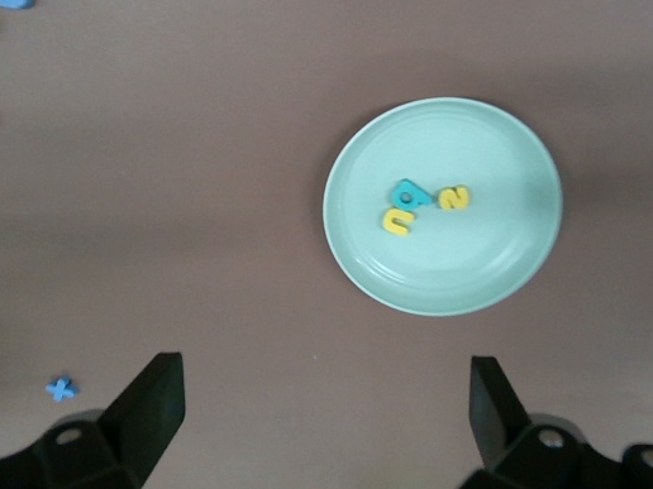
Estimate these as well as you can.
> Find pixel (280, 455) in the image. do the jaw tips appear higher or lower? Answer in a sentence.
The jaw tips are higher in the image.
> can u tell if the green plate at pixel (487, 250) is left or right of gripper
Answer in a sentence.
Relative to the end effector, the green plate at pixel (487, 250) falls on the right.
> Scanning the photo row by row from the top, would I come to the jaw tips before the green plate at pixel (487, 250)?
No.
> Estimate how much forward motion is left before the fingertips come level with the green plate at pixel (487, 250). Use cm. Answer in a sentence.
In the pointing direction, the distance still to close between the jaws and the green plate at pixel (487, 250) is 27.8 centimeters.
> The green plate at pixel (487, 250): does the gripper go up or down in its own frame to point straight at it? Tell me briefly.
It's down in the gripper's frame.
